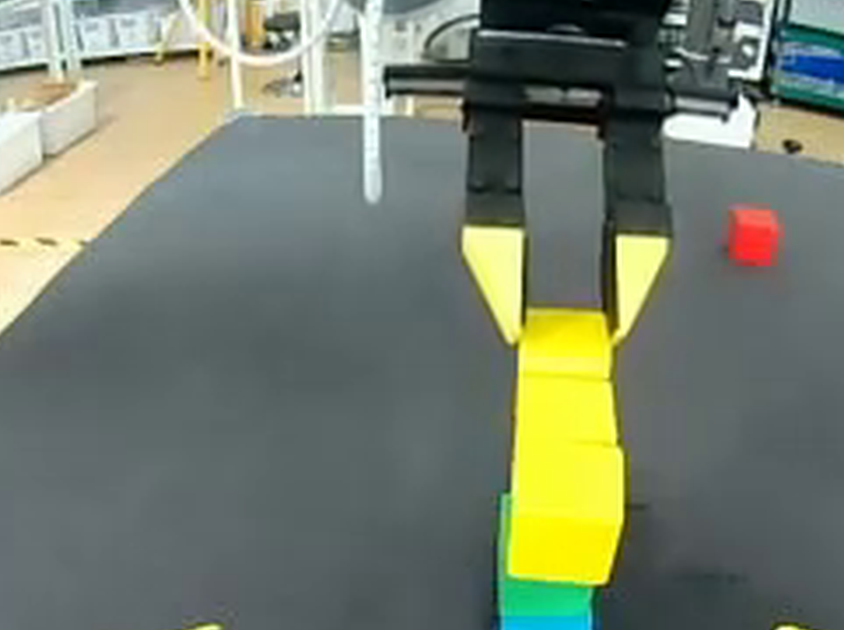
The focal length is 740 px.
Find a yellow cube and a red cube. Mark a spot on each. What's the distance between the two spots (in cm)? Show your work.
Yellow cube: at (569, 495), depth ≈ 20.3 cm
Red cube: at (758, 229), depth ≈ 49.3 cm
Difference in the image plane ≈ 20.4 cm
Depth difference = 49.3 - 20.3 = 29.0 cm
Distance = √(difference in the image plane² + depth difference²) = √(20.4² + 29.0²) = 35.5 cm
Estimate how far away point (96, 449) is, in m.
0.32
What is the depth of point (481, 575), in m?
0.29
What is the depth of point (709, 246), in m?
0.53
